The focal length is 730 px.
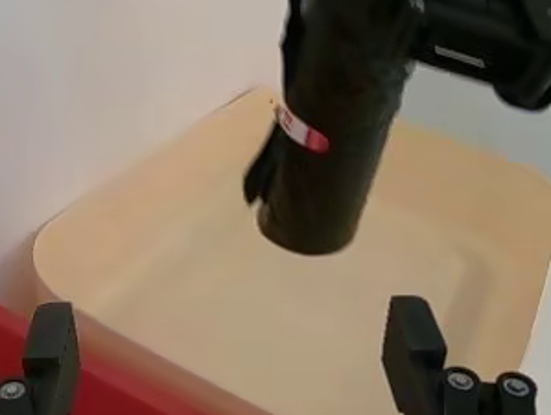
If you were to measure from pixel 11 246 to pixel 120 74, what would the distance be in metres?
0.11

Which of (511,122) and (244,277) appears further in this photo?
(511,122)

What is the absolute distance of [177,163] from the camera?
0.52 meters

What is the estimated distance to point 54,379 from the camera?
0.15 metres

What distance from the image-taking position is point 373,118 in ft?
0.81

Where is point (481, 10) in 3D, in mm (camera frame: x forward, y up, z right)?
(218, 56, 59)

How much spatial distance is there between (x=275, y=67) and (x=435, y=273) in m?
0.21

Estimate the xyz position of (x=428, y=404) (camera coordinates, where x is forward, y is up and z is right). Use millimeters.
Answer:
(149, -41, 31)

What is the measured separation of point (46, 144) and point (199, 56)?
0.15 meters

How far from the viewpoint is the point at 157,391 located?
0.31 meters

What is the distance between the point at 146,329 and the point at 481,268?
0.914 feet

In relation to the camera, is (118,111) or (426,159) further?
(426,159)

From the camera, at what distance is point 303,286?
1.767 feet

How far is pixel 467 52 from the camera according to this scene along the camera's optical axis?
222 mm

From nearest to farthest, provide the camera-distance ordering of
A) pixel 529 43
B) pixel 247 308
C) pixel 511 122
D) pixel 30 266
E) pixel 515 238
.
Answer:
pixel 529 43 → pixel 30 266 → pixel 247 308 → pixel 515 238 → pixel 511 122

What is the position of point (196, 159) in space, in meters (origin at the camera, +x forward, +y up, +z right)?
(0.539, 0.035, -0.059)

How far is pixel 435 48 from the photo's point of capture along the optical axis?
8.82 inches

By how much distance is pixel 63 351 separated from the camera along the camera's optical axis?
0.15 m

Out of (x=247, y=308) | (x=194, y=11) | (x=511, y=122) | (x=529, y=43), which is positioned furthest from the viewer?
(x=511, y=122)

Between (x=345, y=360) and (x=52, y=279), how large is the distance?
0.674 feet

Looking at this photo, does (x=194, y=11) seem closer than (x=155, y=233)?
Yes

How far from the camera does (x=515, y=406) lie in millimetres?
145

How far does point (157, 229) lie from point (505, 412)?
38.9 centimetres
